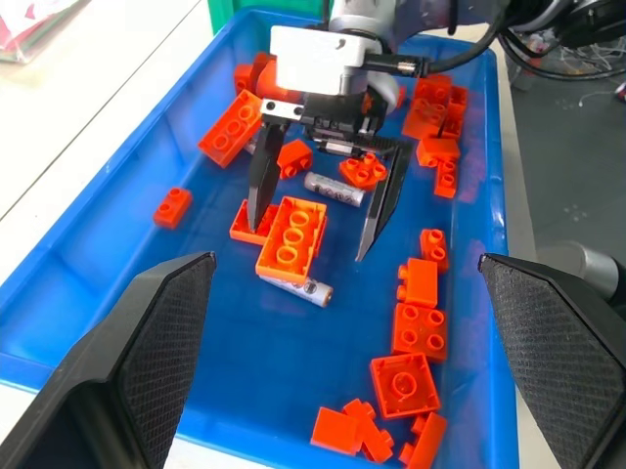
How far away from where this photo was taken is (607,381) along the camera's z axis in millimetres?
59

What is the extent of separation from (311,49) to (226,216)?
13.2 cm

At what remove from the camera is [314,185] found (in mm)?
278

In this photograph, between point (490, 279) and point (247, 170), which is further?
point (247, 170)

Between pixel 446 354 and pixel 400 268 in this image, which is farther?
pixel 400 268

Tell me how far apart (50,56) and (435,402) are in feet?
1.561

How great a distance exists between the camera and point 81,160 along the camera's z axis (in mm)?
300

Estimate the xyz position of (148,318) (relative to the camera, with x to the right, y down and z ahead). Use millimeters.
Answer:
(-28, 13, 65)

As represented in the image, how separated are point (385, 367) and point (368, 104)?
0.490 feet

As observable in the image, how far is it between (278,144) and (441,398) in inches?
7.08

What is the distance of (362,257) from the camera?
235 millimetres

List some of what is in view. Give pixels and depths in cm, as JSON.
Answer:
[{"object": "large orange brick", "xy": [292, 237], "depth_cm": 24.1}, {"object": "battery", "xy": [295, 289], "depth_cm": 23.1}]

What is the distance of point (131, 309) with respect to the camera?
6.7cm

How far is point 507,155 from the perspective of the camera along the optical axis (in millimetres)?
332

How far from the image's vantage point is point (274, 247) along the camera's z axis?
23.4 centimetres

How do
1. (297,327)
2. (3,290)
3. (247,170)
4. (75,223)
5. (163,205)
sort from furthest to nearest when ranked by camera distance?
(247,170) → (163,205) → (297,327) → (75,223) → (3,290)

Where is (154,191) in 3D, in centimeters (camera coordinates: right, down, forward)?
(-10.5, -3.1, 25.5)

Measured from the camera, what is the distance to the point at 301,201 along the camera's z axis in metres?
0.252
